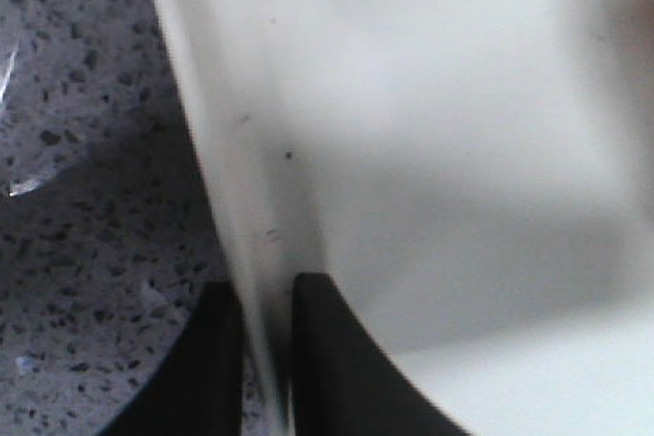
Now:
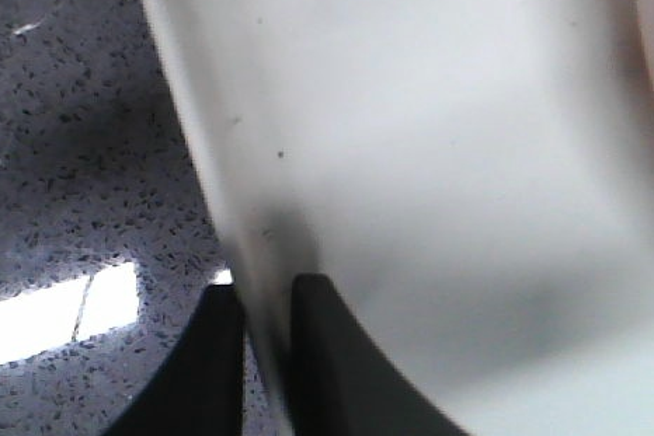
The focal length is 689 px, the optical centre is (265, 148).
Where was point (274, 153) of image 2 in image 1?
moved
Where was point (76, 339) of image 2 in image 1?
out of view
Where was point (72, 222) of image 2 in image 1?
[62, 307]
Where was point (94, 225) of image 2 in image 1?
[99, 313]
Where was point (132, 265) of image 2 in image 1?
hidden
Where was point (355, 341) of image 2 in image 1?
on the gripper
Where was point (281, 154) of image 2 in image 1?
moved
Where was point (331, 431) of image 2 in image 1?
on the gripper
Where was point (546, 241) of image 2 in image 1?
out of view
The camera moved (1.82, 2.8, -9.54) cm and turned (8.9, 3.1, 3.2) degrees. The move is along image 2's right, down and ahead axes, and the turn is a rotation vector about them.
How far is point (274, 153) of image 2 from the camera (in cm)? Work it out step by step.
In image 1: it moved, so can't triangulate
Estimated depth ≈ 11.8 cm
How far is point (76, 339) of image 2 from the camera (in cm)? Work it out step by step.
In image 1: out of view, so can't triangulate
Estimated depth ≈ 21.9 cm
